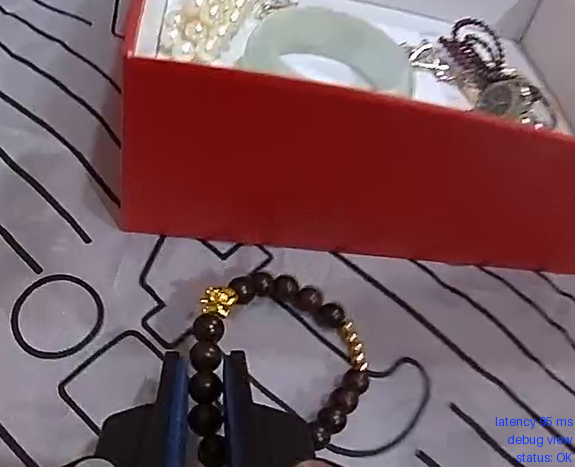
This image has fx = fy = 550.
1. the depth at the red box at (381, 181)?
15.2 cm.
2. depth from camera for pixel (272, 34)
22.6 cm.
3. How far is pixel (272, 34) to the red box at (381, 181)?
10.7 cm.
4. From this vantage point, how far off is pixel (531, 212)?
16.9 cm.
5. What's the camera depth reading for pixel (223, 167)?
14.5 cm.
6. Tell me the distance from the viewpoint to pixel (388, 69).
23.3 cm.
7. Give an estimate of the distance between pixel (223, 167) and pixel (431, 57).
17.8 cm.
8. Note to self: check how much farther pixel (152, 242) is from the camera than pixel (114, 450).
8.0 cm.
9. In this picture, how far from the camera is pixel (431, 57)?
27.5 cm.
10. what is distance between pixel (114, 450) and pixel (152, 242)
8.8 cm.
